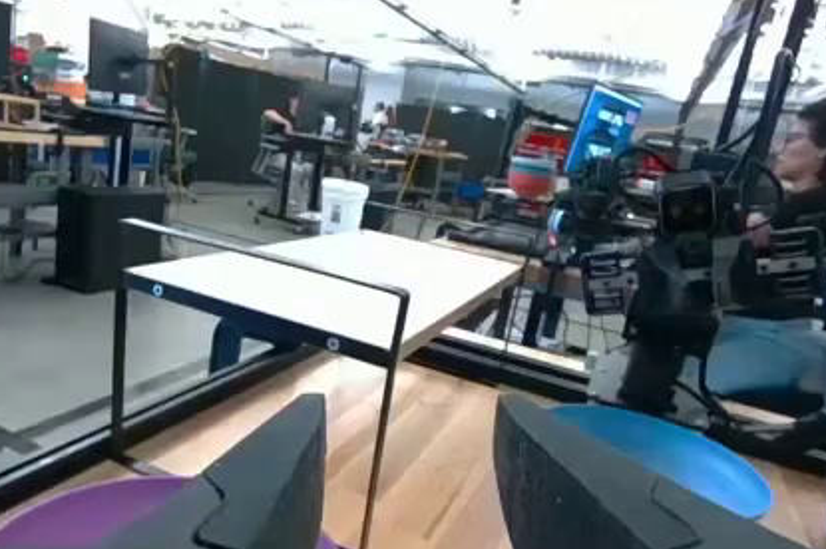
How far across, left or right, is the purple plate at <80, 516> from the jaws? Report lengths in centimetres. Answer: left by 17.6 centimetres
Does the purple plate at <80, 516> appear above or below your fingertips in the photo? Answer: below
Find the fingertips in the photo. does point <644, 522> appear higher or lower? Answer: lower
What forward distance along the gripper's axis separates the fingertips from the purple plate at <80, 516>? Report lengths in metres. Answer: 0.217 metres
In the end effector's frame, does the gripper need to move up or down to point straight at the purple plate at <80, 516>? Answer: down
